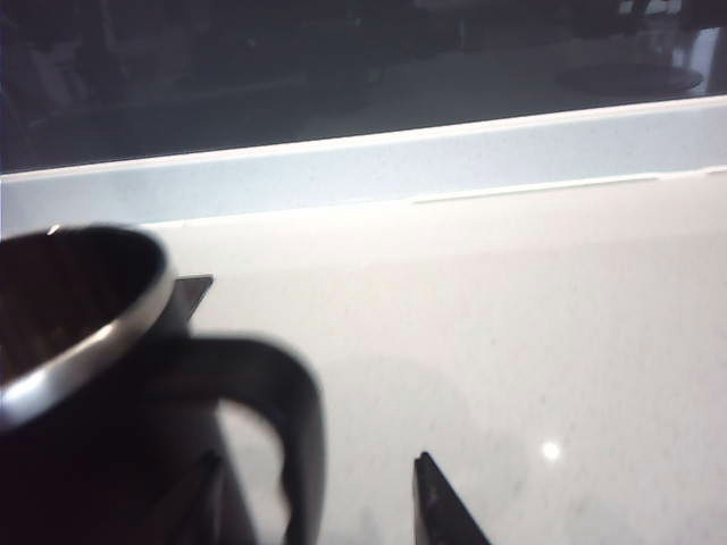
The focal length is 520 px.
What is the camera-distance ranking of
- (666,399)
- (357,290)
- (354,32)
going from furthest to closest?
(354,32) → (357,290) → (666,399)

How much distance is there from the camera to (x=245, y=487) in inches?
7.60

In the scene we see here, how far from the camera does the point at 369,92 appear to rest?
405mm

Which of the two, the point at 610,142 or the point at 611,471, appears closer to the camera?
the point at 611,471

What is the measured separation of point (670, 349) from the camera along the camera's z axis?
236 millimetres

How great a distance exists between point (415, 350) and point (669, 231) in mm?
201

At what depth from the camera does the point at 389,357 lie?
0.831ft

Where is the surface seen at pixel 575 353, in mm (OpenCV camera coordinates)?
(95, 38, 241)

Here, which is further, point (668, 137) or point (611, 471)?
point (668, 137)

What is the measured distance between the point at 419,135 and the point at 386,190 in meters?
0.050

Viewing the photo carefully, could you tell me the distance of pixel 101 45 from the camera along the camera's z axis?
40.0 centimetres

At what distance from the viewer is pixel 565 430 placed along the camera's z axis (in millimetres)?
201

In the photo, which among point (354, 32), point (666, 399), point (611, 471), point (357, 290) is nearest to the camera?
point (611, 471)

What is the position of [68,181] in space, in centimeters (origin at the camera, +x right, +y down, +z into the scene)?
(-25.2, -7.5, 43.5)

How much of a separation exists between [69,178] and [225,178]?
0.132 metres

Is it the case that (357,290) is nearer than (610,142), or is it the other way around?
(357,290)

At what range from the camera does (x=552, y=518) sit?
0.557ft

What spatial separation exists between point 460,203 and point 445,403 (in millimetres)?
229

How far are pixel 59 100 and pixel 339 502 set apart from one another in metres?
0.404

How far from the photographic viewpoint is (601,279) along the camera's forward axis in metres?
0.294

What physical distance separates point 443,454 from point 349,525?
0.145 feet

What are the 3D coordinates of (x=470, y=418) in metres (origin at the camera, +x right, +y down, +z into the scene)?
(0.041, 0.061, 0.212)

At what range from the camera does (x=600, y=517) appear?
0.553 ft
